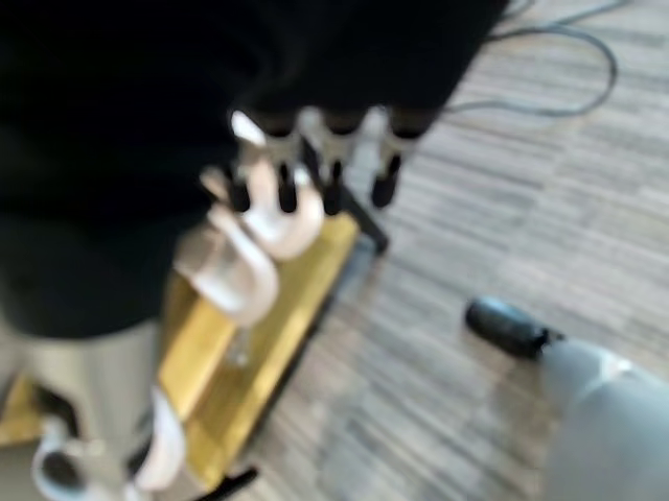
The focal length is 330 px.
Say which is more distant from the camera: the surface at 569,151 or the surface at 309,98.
The surface at 569,151.

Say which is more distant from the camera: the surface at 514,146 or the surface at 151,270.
The surface at 514,146.

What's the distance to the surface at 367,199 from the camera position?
Approx. 693 mm.

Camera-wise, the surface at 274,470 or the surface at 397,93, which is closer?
The surface at 397,93.

